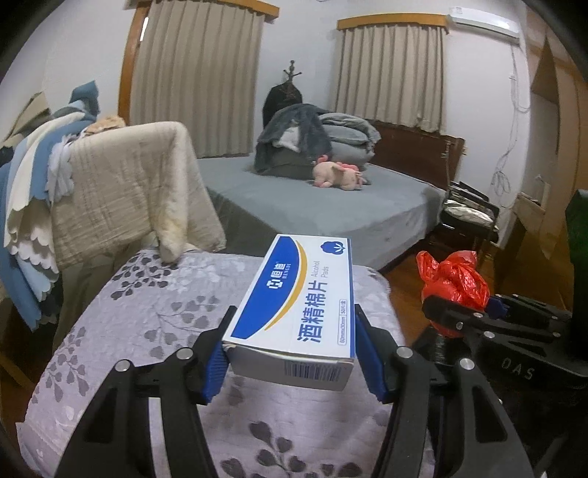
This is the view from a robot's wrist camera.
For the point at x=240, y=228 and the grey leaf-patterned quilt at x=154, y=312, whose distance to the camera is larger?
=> The point at x=240, y=228.
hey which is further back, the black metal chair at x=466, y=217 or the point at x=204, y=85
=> The point at x=204, y=85.
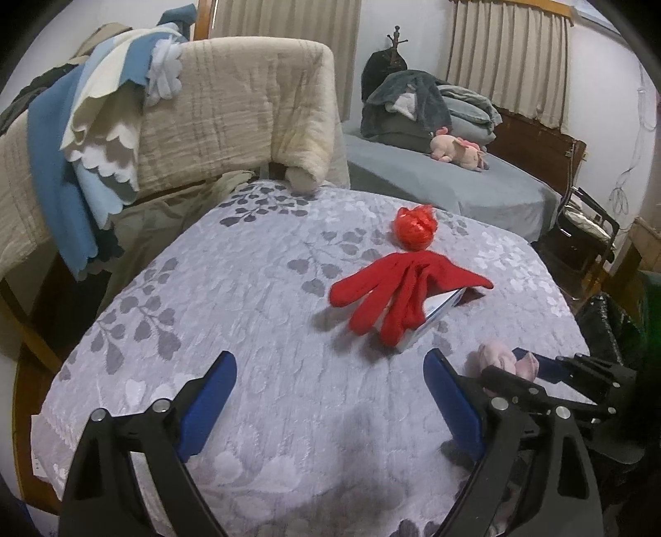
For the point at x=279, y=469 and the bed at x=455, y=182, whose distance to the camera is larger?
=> The bed at x=455, y=182.
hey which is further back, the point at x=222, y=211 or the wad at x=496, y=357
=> The point at x=222, y=211.
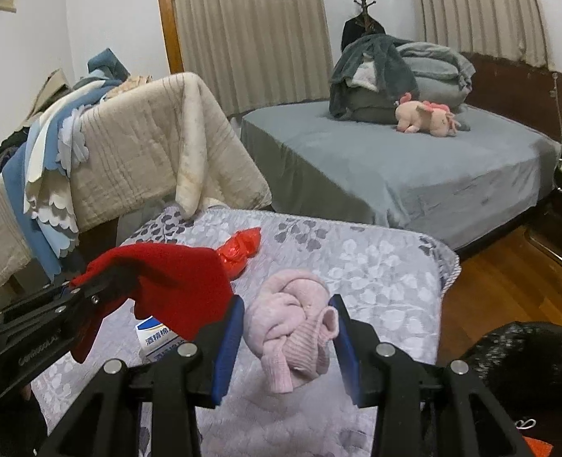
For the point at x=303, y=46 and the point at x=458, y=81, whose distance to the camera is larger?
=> The point at x=303, y=46.
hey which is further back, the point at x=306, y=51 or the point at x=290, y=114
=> The point at x=306, y=51.
